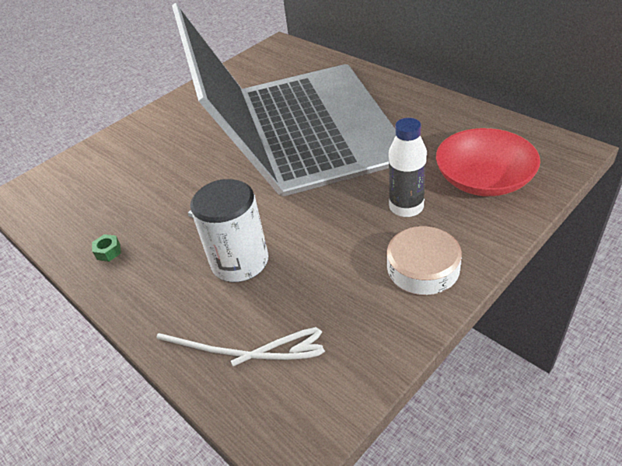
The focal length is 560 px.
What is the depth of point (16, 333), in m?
1.500
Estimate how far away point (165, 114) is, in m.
0.986
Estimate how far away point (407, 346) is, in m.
0.601
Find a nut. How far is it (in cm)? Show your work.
Position in the image: (106, 248)
Opposite edges: (92, 248), (120, 248)
Apparent size = 120 - 92 = 28 px
True size ≈ 3.5 cm
Depth = focal length · true size / apparent size = 560 · 3.5 / 28 = 70.0 cm
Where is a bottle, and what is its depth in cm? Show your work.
Position in the image: (407, 168)
Opposite edges: (389, 166), (425, 166)
Apparent size = 425 - 389 = 36 px
True size ≈ 4.5 cm
Depth = focal length · true size / apparent size = 560 · 4.5 / 36 = 70.0 cm
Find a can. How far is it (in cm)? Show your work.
Position in the image: (230, 229)
Opposite edges: (217, 180), (242, 280)
Apparent size = √((242 - 217)² + (280 - 180)²) = 103 px
True size ≈ 12.5 cm
Depth = focal length · true size / apparent size = 560 · 12.5 / 103 = 68.0 cm
